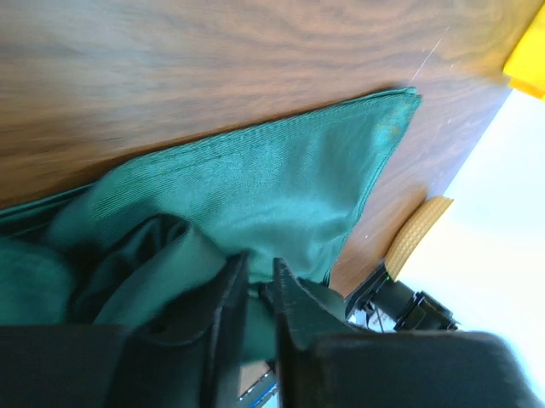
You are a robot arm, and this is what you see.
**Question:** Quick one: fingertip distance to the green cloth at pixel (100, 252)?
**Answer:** 7.2 cm

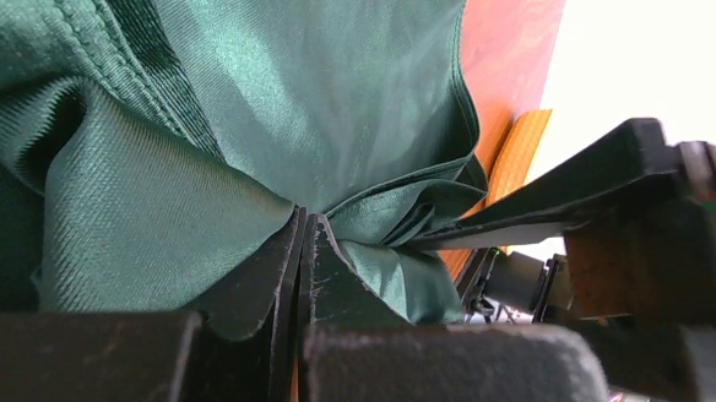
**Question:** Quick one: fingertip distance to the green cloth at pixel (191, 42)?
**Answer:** 7.0 cm

